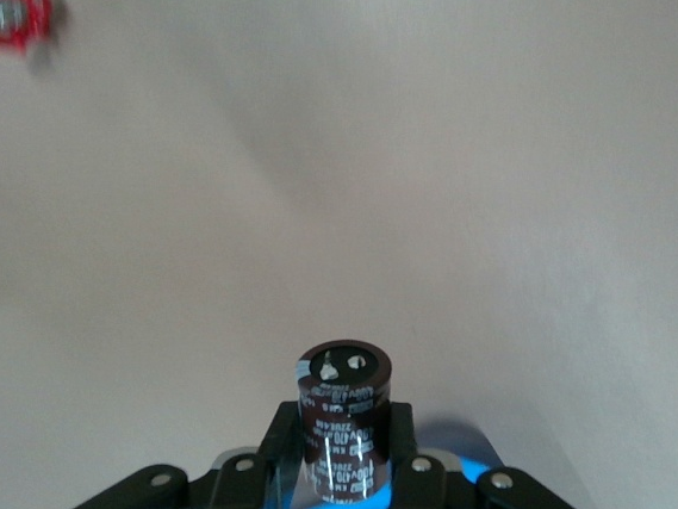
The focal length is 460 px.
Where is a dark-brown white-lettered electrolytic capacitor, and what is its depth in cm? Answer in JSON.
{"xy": [343, 391], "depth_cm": 13.2}
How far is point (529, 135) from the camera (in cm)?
26.9
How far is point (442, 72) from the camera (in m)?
0.264
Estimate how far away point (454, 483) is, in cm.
11.8
